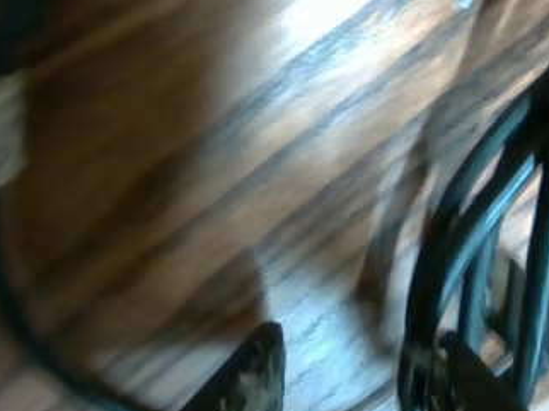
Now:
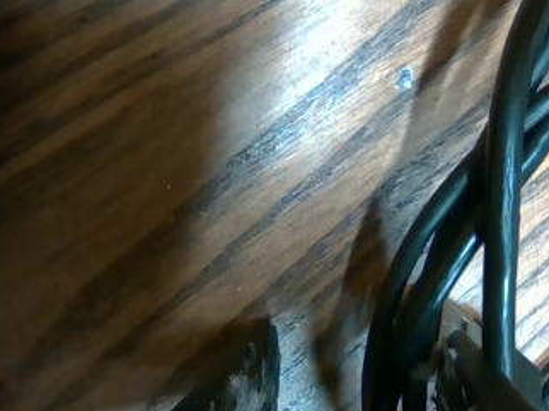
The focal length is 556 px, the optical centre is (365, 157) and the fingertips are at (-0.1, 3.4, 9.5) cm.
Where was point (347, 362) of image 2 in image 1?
[386, 277]
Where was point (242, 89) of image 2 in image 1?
out of view
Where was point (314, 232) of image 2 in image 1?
[360, 147]
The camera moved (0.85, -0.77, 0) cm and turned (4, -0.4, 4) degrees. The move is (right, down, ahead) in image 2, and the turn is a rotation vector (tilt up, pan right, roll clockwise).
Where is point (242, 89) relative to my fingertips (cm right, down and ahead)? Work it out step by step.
Match in image 1: out of view, so can't triangulate
Depth by eye ≈ 8.3 cm
Right of the camera = (x - centre x) * depth / focal length = (242 - 365) * 8.3 / 556 = -1.8 cm
Down from the camera = (y - centre y) * depth / focal length = (89 - 157) * 8.3 / 556 = -1.0 cm
From the fingertips = (right, down, depth) - fingertips = (-1.8, -1.0, 8.3) - (-0.1, 3.4, 9.5) = (-1.7, -4.4, -1.2) cm
Between the fingers? no
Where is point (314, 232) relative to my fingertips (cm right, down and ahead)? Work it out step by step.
Match in image 1: (360, 147)
Lens distortion: small
Without the rotation = (360, 147) rotated by (-4, 0.4, -4) degrees = (365, 186)
Shift in x = 365 - 314 = 51 px
Pixels from centre = 365 - 365 = 0 px
Depth = (focal length * move right - pixels from centre * move ahead) / shift = (556 * 0.85 - 0 * 0) / 51 = (472.6 - 0) / 51 = 472.6 / 51 = 9.3 cm
Right of the camera = (x - centre x) * depth / focal length = (314 - 365) * 9.3 / 556 = -0.9 cm
Down from the camera = (y - centre y) * depth / focal length = (232 - 157) * 9.3 / 556 = 1.3 cm
From the fingertips = (right, down, depth) - fingertips = (-0.9, 1.3, 9.3) - (-0.1, 3.4, 9.5) = (-0.8, -2.1, -0.2) cm
Between the fingers? no
